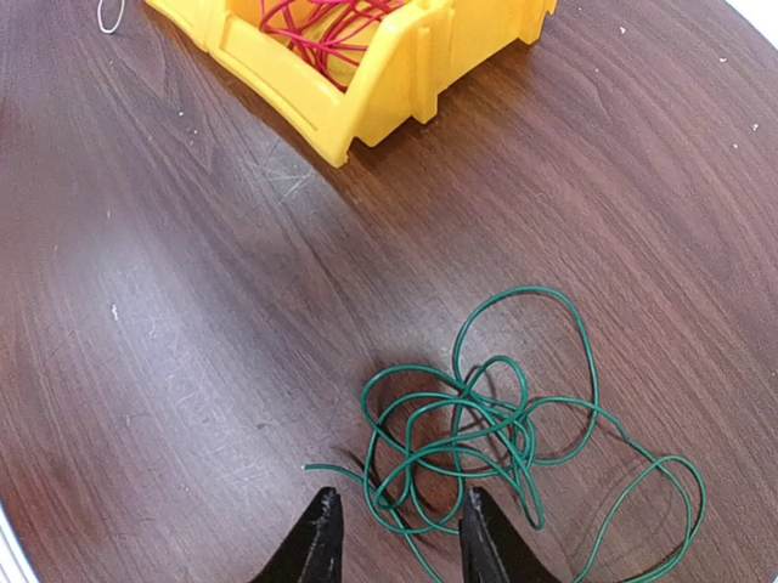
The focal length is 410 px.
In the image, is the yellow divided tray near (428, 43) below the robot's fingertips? No.
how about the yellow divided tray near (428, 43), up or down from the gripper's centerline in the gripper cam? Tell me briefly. Looks like up.
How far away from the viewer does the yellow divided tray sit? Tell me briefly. It's 13.4 centimeters away.
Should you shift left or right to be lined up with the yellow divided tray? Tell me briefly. Looks like right.
